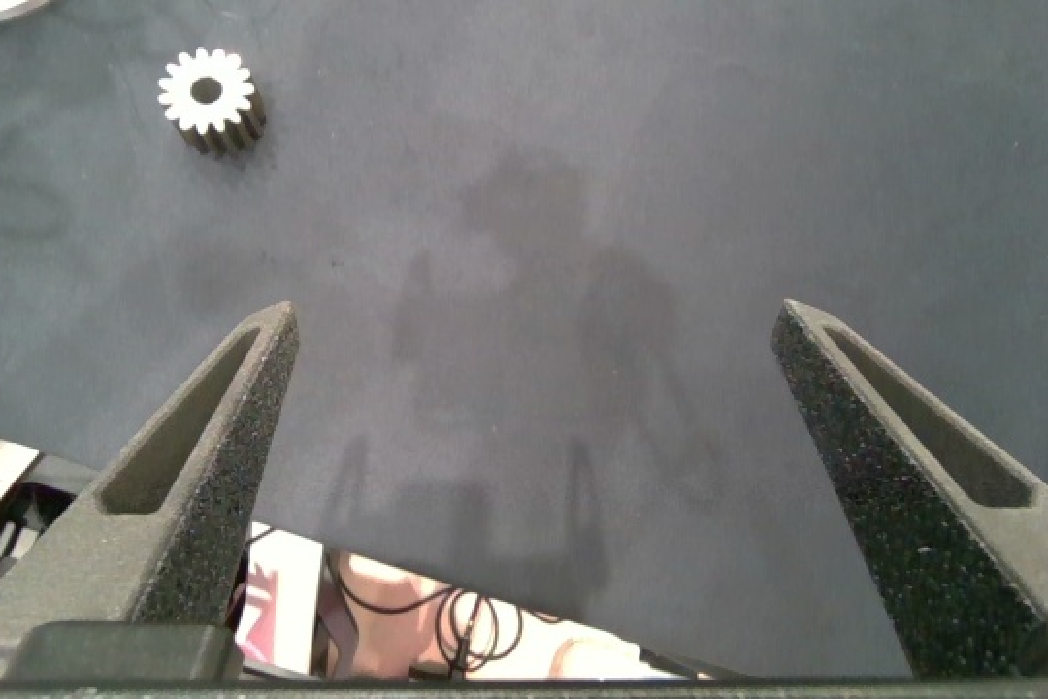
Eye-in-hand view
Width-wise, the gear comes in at 4.1 cm.
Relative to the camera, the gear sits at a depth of 29.3 cm.
